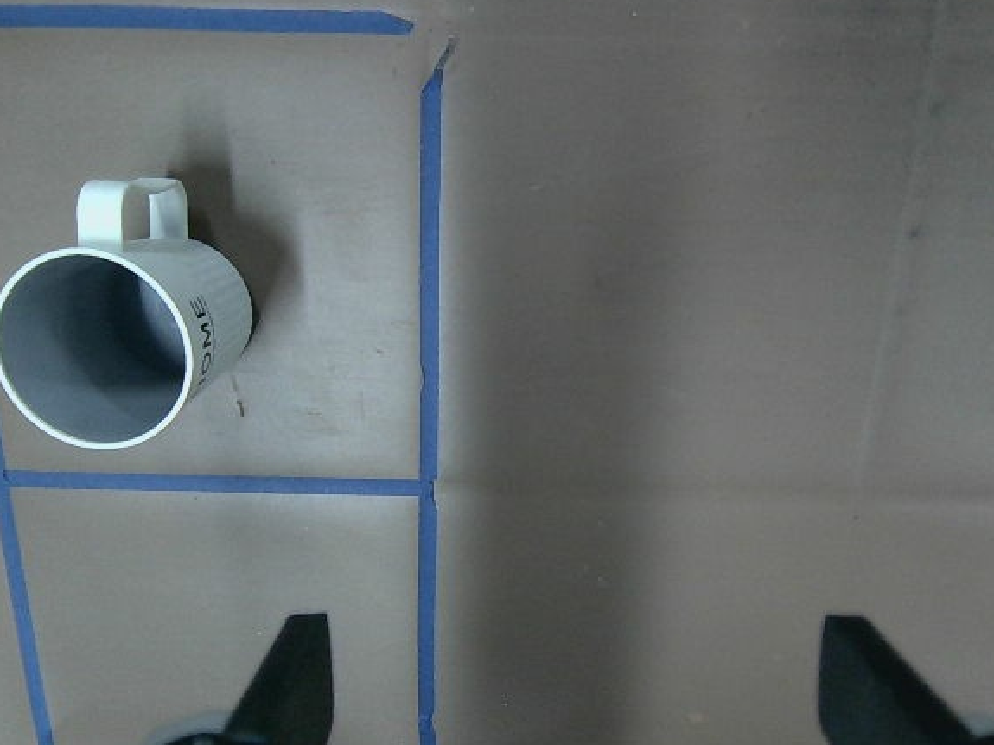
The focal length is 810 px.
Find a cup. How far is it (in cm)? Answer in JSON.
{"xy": [113, 327], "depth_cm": 41.0}
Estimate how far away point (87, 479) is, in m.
0.449
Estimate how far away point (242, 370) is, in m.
0.432
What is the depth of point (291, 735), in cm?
11.4
